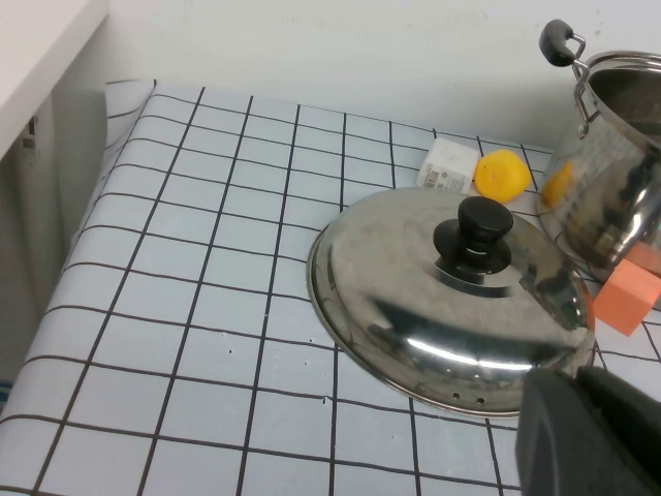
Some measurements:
**What's the z-distance of the pot at x=610, y=197 from the camera? I need it in centimetres.**
51.5 centimeters from the camera.

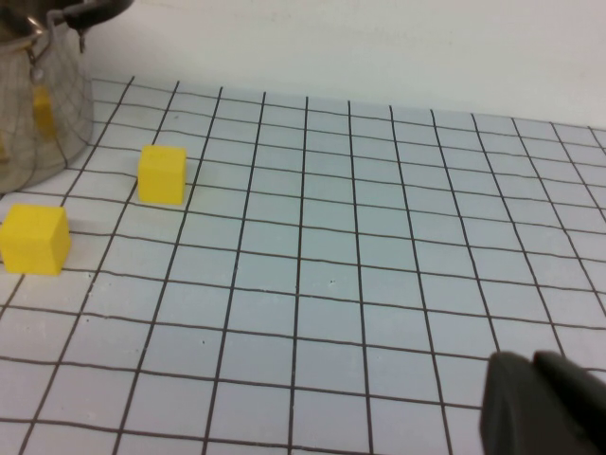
**What's the z-distance of the pot at x=43, y=105 from the camera? I need it in centimetres.**
46.3 centimeters from the camera.

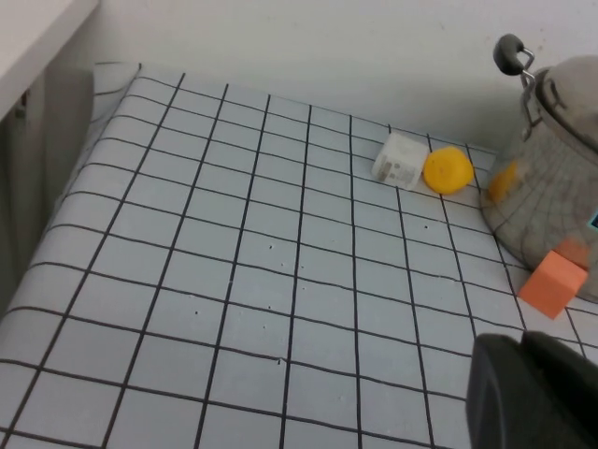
**What's the z-distance of the orange cube at x=554, y=282 from the camera? I need it in centimetres.**
49.8 centimeters from the camera.

